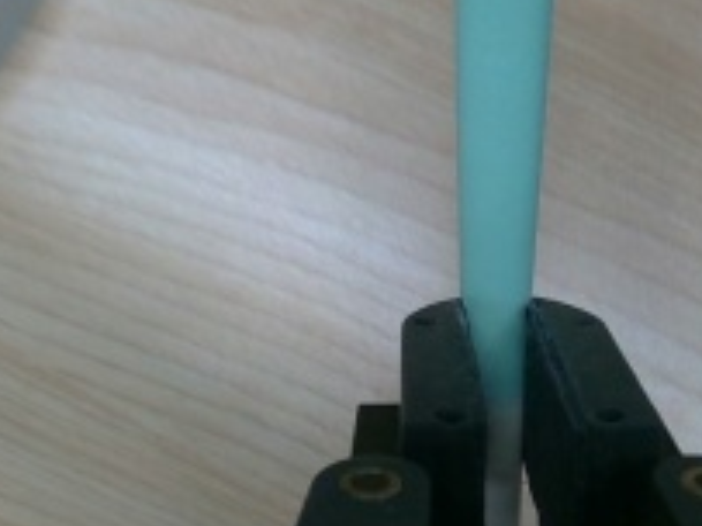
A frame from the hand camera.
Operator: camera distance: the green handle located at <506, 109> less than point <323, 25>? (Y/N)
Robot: Y.
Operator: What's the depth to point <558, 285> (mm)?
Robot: Approximately 150 mm.
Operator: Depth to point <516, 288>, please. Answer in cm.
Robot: Approximately 9.5 cm.
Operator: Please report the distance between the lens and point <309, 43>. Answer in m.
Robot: Approximately 0.169 m.
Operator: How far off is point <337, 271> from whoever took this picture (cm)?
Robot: Approximately 15.7 cm.
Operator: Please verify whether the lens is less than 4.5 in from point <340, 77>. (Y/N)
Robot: N.
